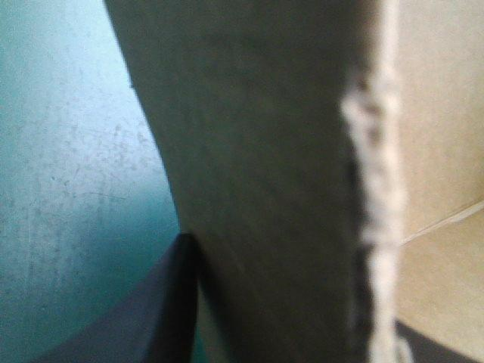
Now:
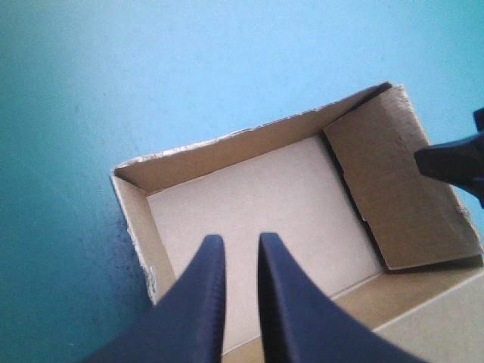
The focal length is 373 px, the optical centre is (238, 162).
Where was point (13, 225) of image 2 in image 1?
out of view
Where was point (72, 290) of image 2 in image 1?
out of view
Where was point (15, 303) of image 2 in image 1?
out of view
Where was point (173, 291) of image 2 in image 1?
on the gripper
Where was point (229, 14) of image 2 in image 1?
out of view
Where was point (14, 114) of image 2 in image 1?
out of view
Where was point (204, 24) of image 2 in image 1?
out of view
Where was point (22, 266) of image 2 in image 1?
out of view
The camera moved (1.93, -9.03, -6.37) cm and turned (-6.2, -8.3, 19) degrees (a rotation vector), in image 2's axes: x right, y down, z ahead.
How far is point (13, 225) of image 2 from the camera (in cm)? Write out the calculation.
Match in image 1: out of view, so can't triangulate
Depth by eye ≈ 36.2 cm
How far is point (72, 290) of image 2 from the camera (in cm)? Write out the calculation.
Match in image 1: out of view, so can't triangulate
Depth by eye ≈ 35.5 cm
